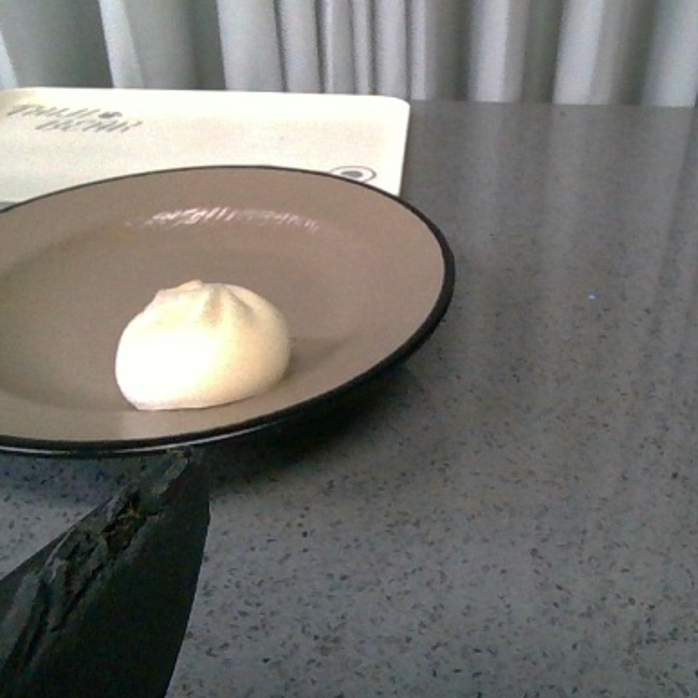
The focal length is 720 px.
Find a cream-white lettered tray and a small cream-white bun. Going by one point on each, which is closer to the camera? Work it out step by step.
Cream-white lettered tray: at (18, 145), depth ≈ 57.6 cm
Small cream-white bun: at (206, 345), depth ≈ 22.5 cm
Compare the depths: 22.5 < 57.6
Answer: small cream-white bun
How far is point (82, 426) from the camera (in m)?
0.21
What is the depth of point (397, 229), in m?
0.34
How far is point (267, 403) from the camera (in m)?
0.22
